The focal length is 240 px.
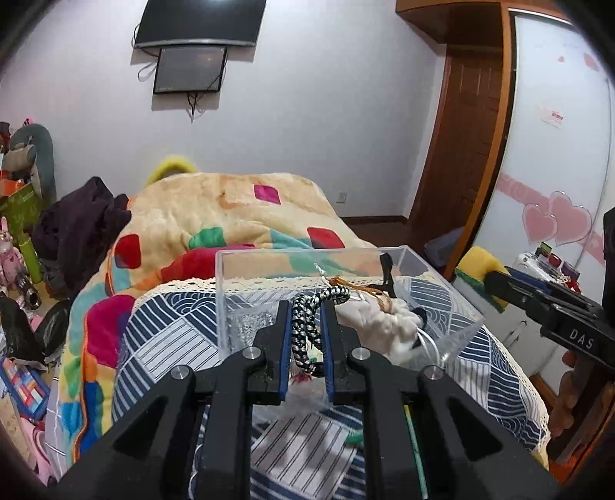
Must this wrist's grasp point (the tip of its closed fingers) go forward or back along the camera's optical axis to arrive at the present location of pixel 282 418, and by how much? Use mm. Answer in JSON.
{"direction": "forward", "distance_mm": 27}

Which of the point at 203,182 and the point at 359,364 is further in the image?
the point at 203,182

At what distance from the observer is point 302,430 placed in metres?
0.152

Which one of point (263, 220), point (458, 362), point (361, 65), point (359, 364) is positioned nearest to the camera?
point (359, 364)

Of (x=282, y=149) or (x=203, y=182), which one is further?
(x=282, y=149)

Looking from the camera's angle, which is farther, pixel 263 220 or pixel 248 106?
pixel 248 106

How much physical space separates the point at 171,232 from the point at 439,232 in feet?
6.967

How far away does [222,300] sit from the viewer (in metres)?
0.176

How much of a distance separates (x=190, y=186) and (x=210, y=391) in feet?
2.310

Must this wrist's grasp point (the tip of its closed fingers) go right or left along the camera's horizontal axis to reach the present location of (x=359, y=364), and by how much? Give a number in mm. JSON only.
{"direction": "right", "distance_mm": 17}

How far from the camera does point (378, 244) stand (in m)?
1.871

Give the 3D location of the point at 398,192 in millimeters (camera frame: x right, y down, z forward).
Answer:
(893, -559, 2168)

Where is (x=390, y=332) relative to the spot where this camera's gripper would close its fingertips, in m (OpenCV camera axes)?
(0.063, 0.029, 0.034)

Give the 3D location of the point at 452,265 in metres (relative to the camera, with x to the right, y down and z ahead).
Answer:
(0.880, 0.103, 1.239)

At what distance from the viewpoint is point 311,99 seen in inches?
52.71

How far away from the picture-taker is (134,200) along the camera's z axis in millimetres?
580

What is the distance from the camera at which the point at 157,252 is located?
0.484 metres

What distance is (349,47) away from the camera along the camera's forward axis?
120.1 centimetres

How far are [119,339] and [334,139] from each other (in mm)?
1681

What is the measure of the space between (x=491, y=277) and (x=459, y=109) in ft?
7.300

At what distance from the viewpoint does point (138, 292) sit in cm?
37.9

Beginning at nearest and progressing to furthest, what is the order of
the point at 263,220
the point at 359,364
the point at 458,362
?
the point at 359,364
the point at 458,362
the point at 263,220

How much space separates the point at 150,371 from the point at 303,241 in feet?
1.527

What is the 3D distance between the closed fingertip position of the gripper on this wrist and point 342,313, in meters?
0.065

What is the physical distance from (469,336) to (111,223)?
0.752 metres

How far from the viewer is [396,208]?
2.282m

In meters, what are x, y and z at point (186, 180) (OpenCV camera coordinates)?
(-0.383, -0.215, 0.654)
